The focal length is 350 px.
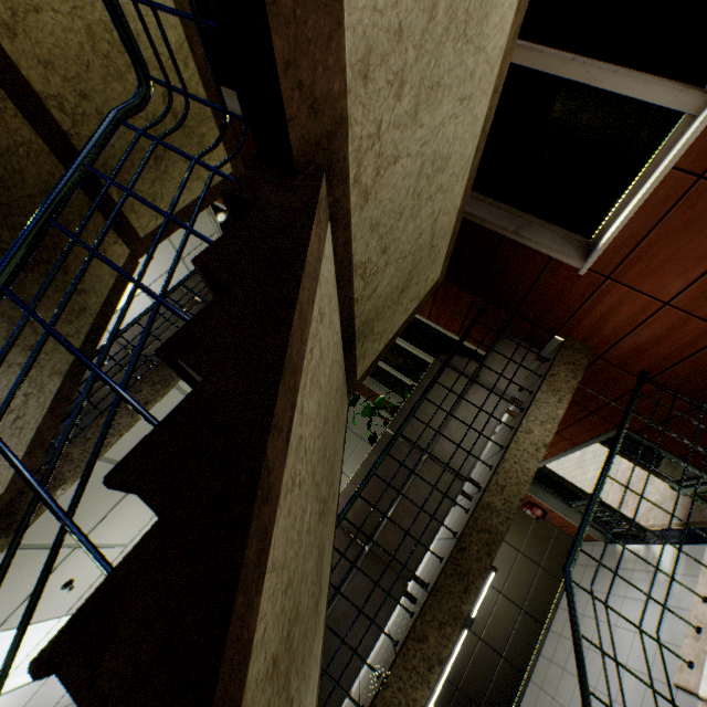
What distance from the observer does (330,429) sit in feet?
7.18

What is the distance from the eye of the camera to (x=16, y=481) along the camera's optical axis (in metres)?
3.29

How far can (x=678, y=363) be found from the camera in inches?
134

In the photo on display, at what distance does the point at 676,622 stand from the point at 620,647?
1.12 meters

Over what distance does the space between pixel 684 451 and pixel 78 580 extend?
757cm

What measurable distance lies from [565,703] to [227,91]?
10.8 meters

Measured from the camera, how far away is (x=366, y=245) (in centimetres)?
212

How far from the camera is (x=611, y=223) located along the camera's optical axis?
3.00 m

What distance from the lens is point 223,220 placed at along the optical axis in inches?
300

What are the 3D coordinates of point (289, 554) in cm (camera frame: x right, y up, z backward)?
(-22, -69, -122)

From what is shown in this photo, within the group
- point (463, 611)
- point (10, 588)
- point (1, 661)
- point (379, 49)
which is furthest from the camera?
point (1, 661)

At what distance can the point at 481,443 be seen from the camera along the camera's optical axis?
12.4 ft

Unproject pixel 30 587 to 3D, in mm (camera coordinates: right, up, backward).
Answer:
(-3472, -2511, -3799)

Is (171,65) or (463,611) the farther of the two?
(171,65)

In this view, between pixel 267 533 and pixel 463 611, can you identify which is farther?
pixel 463 611

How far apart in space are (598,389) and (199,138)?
5939mm

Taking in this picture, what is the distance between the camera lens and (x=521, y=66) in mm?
2607

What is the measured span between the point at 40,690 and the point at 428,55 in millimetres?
8573

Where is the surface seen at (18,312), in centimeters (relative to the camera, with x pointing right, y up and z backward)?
(-304, 38, -320)

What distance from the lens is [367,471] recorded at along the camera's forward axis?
3.68 meters

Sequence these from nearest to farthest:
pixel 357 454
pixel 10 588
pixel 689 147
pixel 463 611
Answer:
pixel 689 147 < pixel 463 611 < pixel 10 588 < pixel 357 454

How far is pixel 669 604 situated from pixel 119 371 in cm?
840

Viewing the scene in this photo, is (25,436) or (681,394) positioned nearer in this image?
(25,436)
